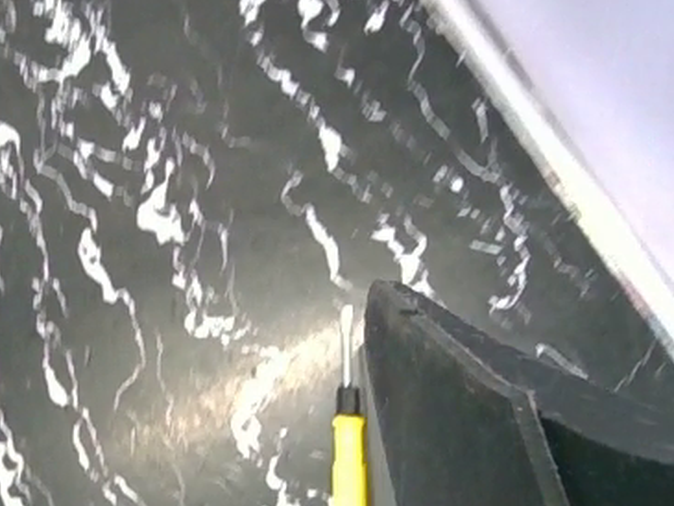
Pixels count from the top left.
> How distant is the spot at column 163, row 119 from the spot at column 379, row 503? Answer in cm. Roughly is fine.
about 29cm
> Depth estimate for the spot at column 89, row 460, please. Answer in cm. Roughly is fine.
about 49cm
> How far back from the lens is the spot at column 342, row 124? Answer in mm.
about 556mm
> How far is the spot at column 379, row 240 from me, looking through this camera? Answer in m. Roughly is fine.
about 0.54m
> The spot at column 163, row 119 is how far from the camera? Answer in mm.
about 552mm
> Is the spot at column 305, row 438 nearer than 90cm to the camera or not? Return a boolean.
true
